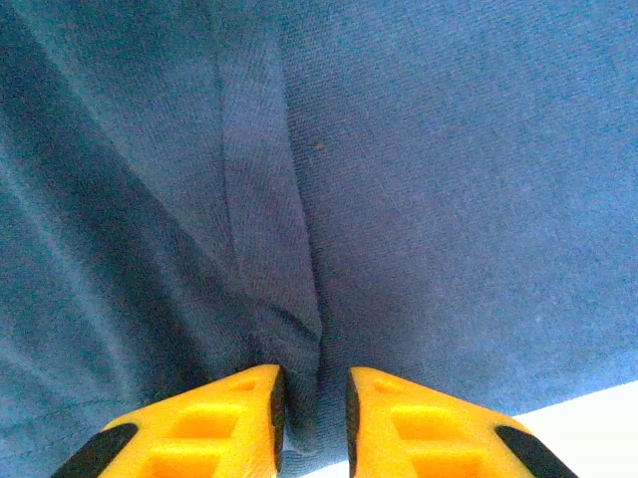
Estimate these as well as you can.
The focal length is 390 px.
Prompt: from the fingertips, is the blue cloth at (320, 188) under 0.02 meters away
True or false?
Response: False.

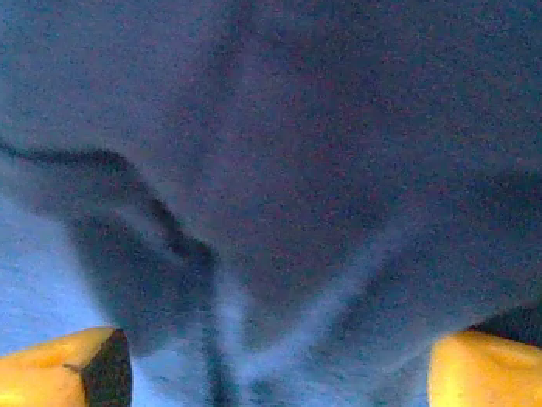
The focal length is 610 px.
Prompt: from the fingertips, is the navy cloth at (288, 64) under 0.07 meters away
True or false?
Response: True.

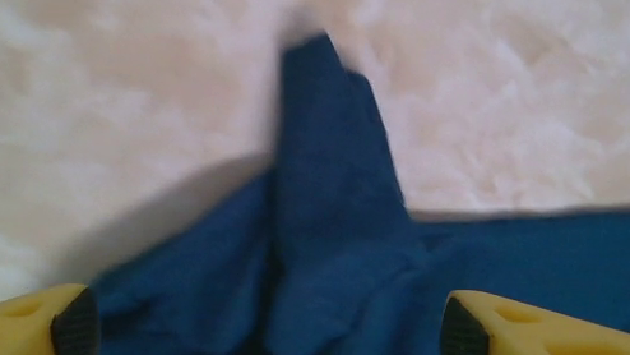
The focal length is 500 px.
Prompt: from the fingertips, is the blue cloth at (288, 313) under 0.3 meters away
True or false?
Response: True.

